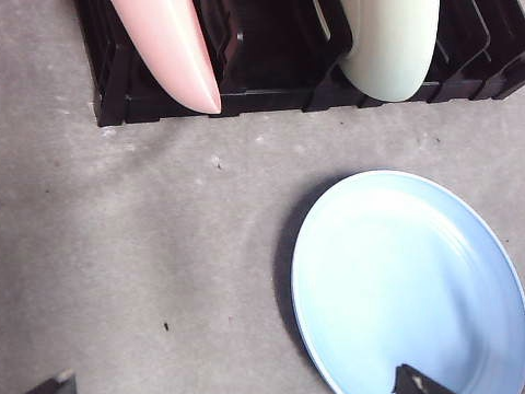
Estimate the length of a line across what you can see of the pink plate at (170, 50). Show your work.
Actual size ≈ 3.2 cm
Edge pixels: (146, 65), (203, 37)
Size in the image = √((203 - 146)² + (65 - 37)²) = 64 px
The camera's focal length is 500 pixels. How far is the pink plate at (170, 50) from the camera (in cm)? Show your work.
Depth = focal length · actual size / size in the image = 500 · 3.2 / 64 = 25.0 cm
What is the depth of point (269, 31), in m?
0.399
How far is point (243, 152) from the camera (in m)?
0.367
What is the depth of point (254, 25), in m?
0.395
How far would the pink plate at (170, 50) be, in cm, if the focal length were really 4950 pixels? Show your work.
Depth = focal length · actual size / size in the image = 4950 · 3.2 / 64 = 247.5 cm
